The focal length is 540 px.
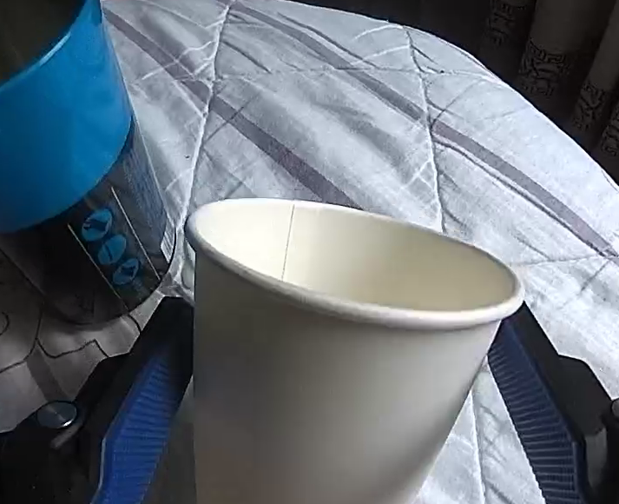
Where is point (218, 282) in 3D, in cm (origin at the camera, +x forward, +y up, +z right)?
(8.8, -0.5, -1.5)

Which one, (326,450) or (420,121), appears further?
(420,121)

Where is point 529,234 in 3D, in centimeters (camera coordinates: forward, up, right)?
(18.2, 0.5, 7.9)

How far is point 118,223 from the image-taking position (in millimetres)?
139

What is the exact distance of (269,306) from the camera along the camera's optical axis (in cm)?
8.1

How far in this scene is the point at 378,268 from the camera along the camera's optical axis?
136mm

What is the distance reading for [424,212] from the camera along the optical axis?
18.8 cm

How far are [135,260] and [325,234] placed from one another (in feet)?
0.197

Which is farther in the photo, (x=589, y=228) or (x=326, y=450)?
(x=589, y=228)

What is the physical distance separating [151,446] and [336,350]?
0.043 metres

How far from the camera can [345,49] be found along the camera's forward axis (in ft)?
0.780

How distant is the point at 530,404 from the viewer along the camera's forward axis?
9.1 centimetres

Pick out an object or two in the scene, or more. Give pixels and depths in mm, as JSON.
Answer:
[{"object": "quilted round table", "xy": [392, 135], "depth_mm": 207}, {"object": "white paper cup", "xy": [323, 403], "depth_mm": 85}]

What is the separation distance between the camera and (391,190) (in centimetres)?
19.3

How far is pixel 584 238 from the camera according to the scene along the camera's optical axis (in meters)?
0.180

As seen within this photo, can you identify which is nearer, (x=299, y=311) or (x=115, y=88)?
(x=299, y=311)

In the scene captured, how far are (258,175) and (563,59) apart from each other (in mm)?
554

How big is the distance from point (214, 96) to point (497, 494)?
7.37 inches
